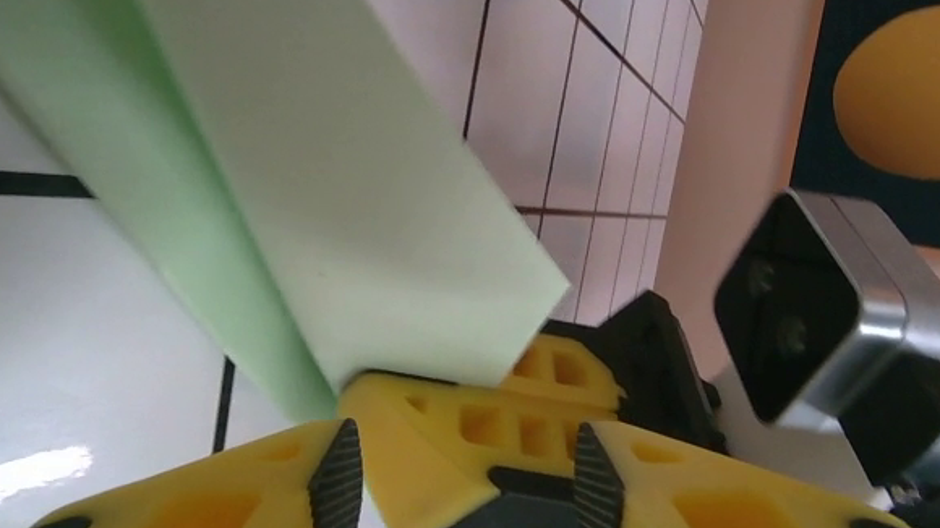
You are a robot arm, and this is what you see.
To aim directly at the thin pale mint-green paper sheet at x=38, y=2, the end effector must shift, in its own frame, up.
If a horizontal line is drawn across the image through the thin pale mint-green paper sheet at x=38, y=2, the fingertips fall below it.
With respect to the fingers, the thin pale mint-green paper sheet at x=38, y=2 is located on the left.
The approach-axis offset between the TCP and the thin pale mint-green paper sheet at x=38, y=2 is 3.5 cm.
